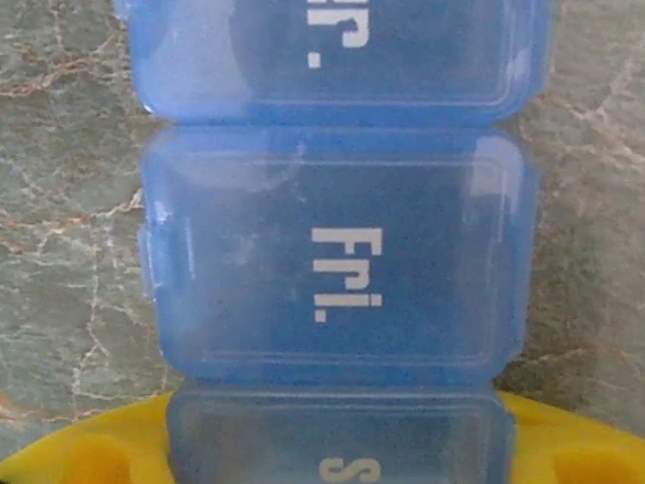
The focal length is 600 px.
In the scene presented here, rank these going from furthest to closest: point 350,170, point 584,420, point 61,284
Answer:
point 61,284, point 584,420, point 350,170

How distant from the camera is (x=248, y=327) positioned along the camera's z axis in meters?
0.066

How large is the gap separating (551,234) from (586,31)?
0.028 metres

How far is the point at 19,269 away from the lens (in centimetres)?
10.0

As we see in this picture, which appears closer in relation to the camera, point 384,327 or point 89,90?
point 384,327

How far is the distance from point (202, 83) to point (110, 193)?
4.3 centimetres

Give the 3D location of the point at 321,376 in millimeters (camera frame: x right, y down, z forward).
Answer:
(0, 15, 68)

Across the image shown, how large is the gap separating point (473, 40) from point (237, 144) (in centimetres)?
2.4

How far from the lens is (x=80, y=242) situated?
9.7 cm

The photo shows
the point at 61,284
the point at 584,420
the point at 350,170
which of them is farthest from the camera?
the point at 61,284

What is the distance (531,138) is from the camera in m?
0.080

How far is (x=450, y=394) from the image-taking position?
0.067m

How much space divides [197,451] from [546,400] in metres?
0.052

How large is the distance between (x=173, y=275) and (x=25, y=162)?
0.045 m

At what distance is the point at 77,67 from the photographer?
8.8 centimetres

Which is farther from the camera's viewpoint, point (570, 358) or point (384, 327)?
point (570, 358)

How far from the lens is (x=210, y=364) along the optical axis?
6.8cm

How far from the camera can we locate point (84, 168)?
93 millimetres

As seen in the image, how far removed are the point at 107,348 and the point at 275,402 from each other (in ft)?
0.147

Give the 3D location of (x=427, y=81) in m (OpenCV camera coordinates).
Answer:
(0.010, -0.015, 0.054)

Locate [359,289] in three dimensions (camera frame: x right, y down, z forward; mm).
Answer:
(4, 5, 63)

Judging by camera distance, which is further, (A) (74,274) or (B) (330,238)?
(A) (74,274)

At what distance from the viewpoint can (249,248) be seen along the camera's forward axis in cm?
6.3
